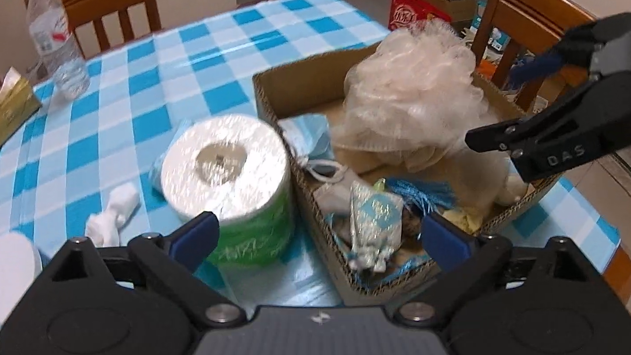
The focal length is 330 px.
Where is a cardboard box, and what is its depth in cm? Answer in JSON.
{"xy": [279, 92], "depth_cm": 37.4}
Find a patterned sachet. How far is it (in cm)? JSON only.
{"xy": [375, 216], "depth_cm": 26.1}
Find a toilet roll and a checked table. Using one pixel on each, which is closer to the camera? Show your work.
Toilet roll: pixel (226, 167), depth ≈ 23.6 cm
Checked table: pixel (102, 115), depth ≈ 42.5 cm
Depths: 23.6 < 42.5
Closer to the camera: toilet roll
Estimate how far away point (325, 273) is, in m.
0.28
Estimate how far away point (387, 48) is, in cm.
33.3
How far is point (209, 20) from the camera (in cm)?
61.7
